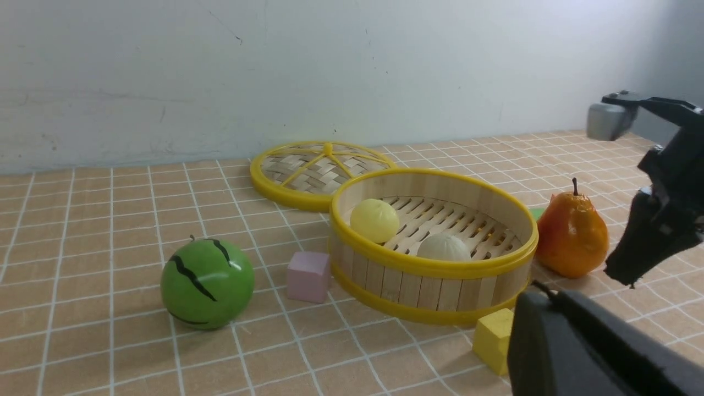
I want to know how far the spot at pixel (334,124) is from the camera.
about 0.84 m
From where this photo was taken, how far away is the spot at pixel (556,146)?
about 0.99 m
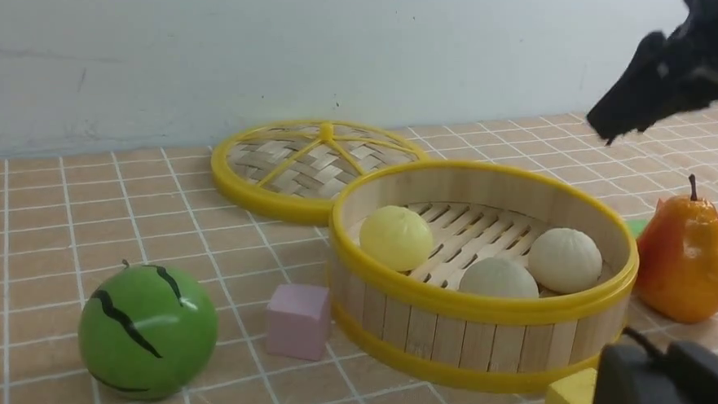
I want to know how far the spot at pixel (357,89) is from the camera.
about 0.85 m
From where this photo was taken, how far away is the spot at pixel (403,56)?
about 0.85 m
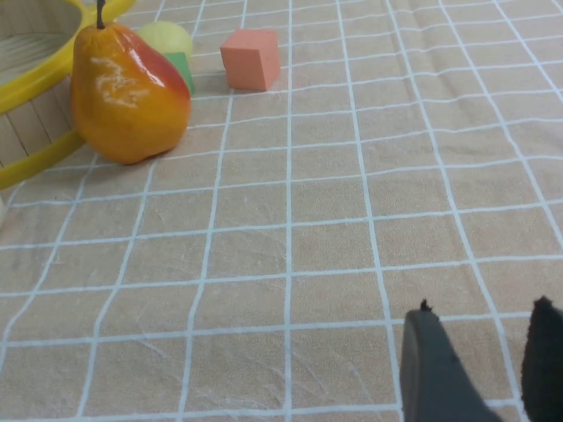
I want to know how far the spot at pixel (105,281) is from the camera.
about 0.31 m
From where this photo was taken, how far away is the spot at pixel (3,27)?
about 0.51 m
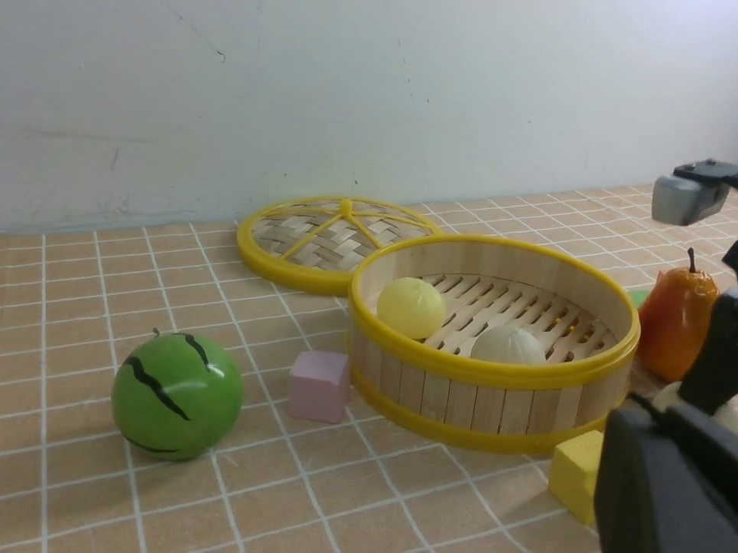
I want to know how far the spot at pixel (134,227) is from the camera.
about 0.76 m
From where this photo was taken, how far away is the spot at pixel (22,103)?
about 0.67 m
